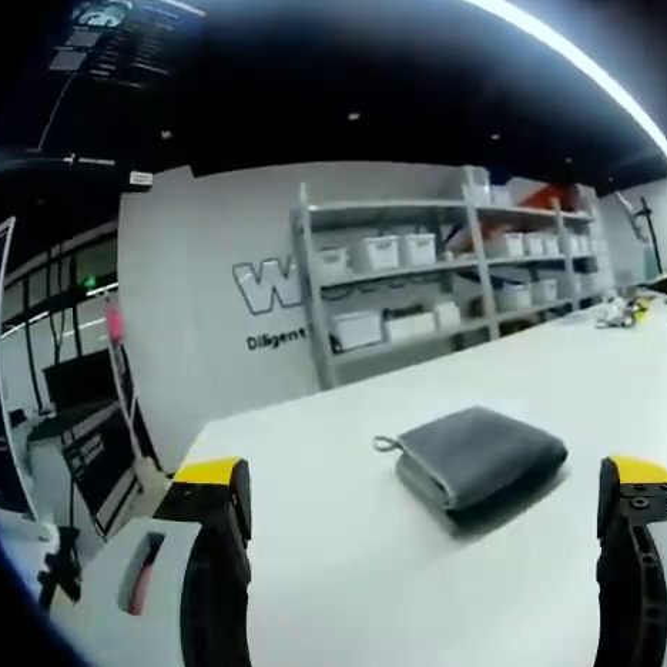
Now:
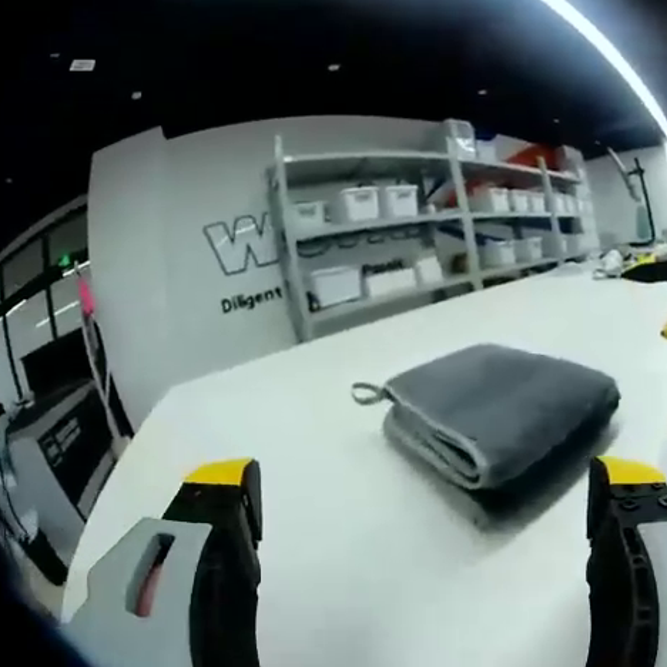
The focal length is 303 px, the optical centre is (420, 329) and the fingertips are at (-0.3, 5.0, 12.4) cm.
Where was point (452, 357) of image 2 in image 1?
[450, 417]
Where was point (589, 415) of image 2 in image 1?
[533, 466]
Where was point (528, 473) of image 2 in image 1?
[483, 503]
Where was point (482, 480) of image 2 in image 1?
[451, 504]
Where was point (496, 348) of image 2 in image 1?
[483, 411]
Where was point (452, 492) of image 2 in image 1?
[439, 515]
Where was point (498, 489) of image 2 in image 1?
[462, 511]
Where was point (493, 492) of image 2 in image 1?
[460, 513]
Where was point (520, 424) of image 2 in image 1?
[485, 468]
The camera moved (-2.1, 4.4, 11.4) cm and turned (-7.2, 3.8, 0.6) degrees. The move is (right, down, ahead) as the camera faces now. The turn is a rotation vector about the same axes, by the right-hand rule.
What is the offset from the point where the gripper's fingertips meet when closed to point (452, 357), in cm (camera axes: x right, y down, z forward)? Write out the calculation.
Same point in image 1: (450, 417)
Lens distortion: small
Without the rotation = (450, 417) rotated by (7.2, -3.8, -0.6) degrees = (430, 376)
Disparity in x = 430 - 452 = -22 px
Pixels from centre = 430 - 420 = 10 px
Depth = (focal length × move right - pixels from centre × move ahead) / disparity = (303 × (-2.1) - 10 × 11.4) / (-22) = (-636.3 - 114) / (-22) = -750.3 / (-22) = 34.1 cm
Right of the camera = (x - centre x) × depth / focal length = (452 - 420) × 34.1 / 303 = 3.6 cm
Down from the camera = (y - centre y) × depth / focal length = (357 - 329) × 34.1 / 303 = 3.2 cm
Offset = (right, down, depth) - fingertips = (3.6, 3.2, 34.1) - (-0.3, 5.0, 12.4) = (3.9, -1.8, 21.7) cm
Between the fingers? no
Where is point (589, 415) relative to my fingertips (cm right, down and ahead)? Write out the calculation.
Same point in image 1: (533, 466)
Lens distortion: large, but it has little effect on this depth
Without the rotation = (533, 466) rotated by (7.2, -3.8, -0.6) degrees = (507, 419)
Disparity in x = 507 - 589 = -82 px
Pixels from centre = 507 - 420 = 87 px
Depth = (focal length × move right - pixels from centre × move ahead) / disparity = (303 × (-2.1) - 87 × 11.4) / (-82) = (-636.3 - 991.8) / (-82) = -1628.1 / (-82) = 19.9 cm
Right of the camera ≈ 12.9 cm
Down from the camera ≈ 6.6 cm
Offset = (right, down, depth) - fingertips = (12.9, 6.6, 19.9) - (-0.3, 5.0, 12.4) = (13.2, 1.6, 7.5) cm
Between the fingers? no
